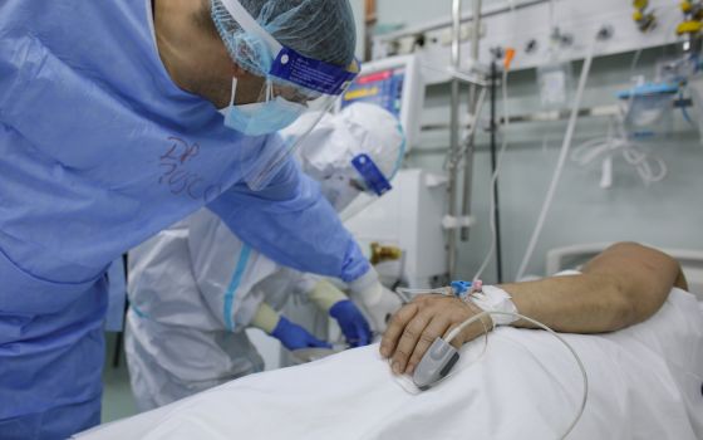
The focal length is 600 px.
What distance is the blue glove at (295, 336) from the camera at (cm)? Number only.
146.3
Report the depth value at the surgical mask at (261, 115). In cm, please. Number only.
97.8
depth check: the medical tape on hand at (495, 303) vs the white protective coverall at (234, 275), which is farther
white protective coverall
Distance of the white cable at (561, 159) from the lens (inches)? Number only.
66.6
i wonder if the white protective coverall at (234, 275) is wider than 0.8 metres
no
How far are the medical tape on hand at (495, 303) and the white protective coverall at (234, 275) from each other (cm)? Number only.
66.6
